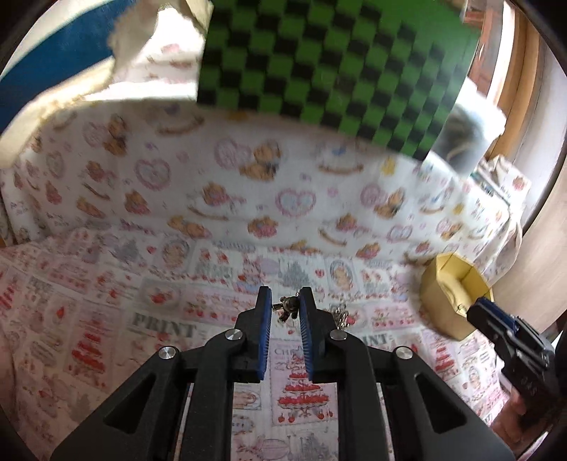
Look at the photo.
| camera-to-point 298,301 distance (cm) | 12 |
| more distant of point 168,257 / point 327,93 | point 168,257 |
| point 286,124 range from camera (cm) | 14 |
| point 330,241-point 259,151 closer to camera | point 259,151 |
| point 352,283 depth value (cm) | 22 |
